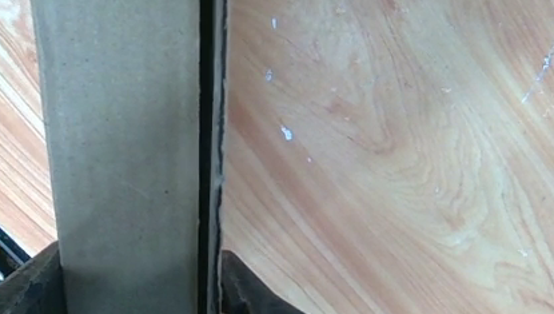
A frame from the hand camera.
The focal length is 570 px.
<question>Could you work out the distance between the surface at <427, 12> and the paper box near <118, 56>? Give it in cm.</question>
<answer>about 16 centimeters</answer>
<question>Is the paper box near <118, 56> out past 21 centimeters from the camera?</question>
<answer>no</answer>
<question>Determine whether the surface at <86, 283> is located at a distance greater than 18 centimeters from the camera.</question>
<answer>no</answer>
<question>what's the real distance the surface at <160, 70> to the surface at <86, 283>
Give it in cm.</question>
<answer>about 5 centimeters</answer>
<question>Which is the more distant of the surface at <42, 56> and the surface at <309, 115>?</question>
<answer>the surface at <309, 115></answer>
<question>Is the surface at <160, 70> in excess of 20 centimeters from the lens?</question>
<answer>no</answer>
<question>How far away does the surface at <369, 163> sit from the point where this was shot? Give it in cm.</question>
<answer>about 26 centimeters</answer>
